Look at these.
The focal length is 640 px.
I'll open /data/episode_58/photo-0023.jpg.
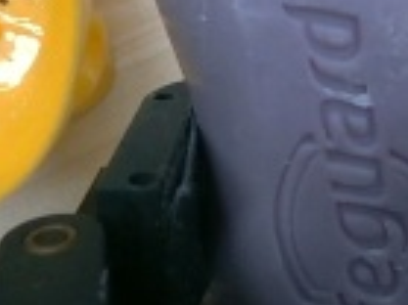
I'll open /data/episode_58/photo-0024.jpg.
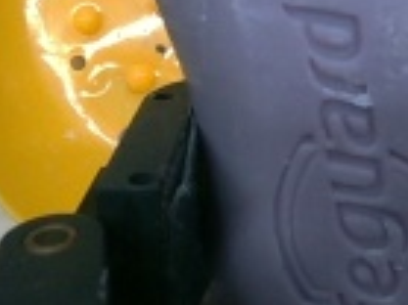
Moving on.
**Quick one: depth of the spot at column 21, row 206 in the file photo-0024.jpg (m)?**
0.147 metres

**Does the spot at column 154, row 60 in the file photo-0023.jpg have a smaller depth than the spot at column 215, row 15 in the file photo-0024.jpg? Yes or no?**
no

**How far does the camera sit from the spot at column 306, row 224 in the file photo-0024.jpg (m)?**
0.079 metres

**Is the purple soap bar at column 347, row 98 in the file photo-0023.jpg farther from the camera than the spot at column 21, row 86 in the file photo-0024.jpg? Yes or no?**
no

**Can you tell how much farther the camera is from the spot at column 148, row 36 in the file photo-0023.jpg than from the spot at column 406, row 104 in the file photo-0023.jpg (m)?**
0.123 metres

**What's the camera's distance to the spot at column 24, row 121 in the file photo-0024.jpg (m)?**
0.160 metres

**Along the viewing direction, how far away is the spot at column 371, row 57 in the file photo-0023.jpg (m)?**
0.071 metres

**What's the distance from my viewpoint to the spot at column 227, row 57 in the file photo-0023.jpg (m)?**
0.076 metres

